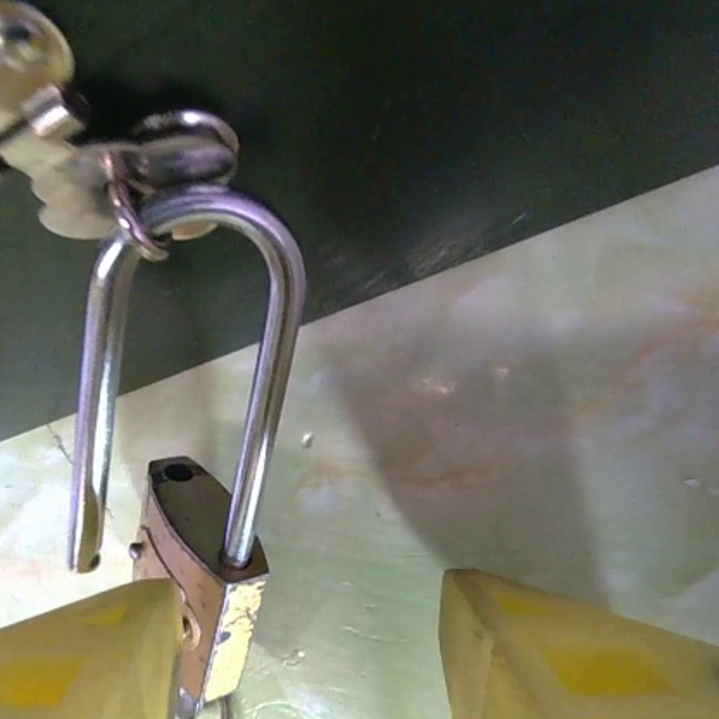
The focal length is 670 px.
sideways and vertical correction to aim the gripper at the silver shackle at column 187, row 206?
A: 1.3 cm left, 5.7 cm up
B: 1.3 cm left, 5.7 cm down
A
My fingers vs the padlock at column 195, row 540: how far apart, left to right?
1.7 cm left.
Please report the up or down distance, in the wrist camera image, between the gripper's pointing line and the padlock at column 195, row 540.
0.4 cm up.
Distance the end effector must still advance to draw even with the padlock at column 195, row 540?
0.9 cm.
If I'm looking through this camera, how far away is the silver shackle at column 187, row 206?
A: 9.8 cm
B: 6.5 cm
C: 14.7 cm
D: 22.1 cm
B
